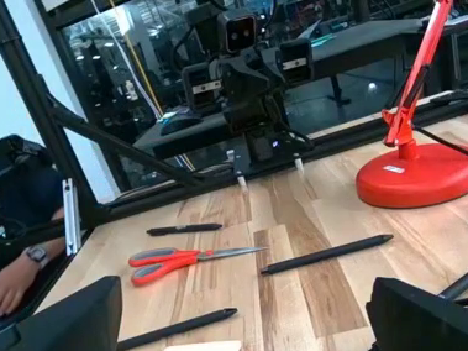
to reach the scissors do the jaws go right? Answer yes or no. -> No.
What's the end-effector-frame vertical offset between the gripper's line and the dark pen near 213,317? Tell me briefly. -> About 171 millimeters down.
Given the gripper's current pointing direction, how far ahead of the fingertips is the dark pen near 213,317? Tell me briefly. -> 247 millimeters or so.
